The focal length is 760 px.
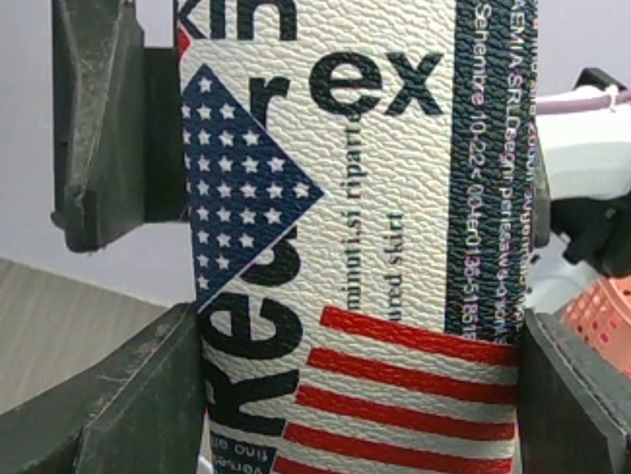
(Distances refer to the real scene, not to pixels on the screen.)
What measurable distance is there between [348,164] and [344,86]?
12 millimetres

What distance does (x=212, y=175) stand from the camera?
12.5 centimetres

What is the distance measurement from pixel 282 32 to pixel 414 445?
0.247 ft

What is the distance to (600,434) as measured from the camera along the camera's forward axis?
82 millimetres

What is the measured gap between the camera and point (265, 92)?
0.393ft

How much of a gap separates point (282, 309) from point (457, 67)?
49 mm

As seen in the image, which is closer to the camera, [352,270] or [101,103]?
[352,270]

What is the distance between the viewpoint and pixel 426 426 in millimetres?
135

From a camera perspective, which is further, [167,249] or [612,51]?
[167,249]

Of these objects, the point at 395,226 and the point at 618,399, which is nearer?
the point at 618,399

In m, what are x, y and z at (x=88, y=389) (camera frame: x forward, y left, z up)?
(0.100, 0.029, -0.020)

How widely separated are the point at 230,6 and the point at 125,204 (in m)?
0.066

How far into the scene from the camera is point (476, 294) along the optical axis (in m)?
0.128

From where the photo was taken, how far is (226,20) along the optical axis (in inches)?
4.65

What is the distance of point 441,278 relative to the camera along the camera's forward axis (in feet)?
0.417

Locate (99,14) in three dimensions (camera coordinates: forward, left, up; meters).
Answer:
(0.176, 0.049, 0.051)

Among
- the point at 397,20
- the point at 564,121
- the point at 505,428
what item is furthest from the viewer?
the point at 564,121

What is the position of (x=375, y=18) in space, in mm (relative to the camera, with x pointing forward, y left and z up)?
(117, -9, 34)

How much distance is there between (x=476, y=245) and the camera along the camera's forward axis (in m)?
0.126

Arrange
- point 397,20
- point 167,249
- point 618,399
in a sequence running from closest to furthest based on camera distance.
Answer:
point 618,399
point 397,20
point 167,249

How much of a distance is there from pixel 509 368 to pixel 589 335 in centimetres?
85.1

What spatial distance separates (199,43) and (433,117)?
0.039 meters

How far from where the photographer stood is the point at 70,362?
72.3 cm
